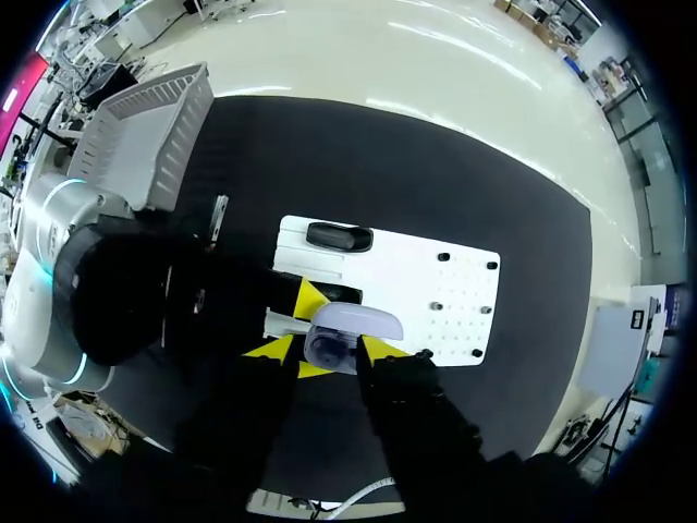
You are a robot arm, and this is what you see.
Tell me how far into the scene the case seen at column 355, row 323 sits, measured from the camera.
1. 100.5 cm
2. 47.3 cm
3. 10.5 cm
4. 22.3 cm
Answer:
3
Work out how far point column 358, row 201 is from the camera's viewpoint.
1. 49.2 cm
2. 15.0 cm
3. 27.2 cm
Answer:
3
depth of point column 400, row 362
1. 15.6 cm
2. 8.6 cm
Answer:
2
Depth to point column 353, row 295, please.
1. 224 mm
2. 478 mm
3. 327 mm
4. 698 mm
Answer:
1
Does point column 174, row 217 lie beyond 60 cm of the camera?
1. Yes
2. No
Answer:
2
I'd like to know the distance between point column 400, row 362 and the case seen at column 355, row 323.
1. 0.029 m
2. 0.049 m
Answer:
1
